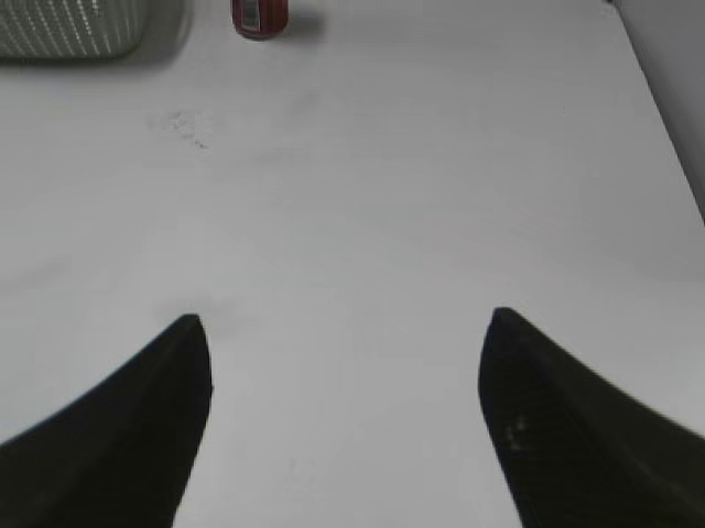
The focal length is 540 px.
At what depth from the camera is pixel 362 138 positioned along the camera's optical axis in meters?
0.461

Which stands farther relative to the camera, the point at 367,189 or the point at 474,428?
the point at 367,189

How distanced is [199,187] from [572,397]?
1.219 ft

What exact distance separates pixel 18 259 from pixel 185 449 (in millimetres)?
331

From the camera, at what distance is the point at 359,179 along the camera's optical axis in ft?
1.420

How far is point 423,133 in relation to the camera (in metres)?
0.469

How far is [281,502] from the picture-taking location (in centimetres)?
29.2

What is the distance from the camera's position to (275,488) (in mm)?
296

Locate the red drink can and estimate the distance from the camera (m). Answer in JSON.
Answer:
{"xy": [259, 17], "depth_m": 0.507}

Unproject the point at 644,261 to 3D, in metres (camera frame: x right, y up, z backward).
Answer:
(0.216, -0.013, -0.405)

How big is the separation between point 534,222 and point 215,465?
0.928 ft

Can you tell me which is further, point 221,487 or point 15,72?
point 15,72

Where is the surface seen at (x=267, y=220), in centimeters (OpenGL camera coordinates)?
(-6.5, 1.7, -40.2)

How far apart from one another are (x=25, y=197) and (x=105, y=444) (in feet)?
1.290

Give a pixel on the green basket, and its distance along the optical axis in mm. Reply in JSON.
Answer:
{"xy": [69, 26], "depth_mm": 452}

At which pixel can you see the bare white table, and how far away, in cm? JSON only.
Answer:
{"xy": [419, 187], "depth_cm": 43.3}

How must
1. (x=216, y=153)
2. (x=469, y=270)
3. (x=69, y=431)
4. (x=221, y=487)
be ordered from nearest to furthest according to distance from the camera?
(x=69, y=431) < (x=221, y=487) < (x=469, y=270) < (x=216, y=153)

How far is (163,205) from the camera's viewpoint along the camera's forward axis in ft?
1.325

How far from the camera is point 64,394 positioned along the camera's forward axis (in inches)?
12.52

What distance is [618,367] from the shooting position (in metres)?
0.352
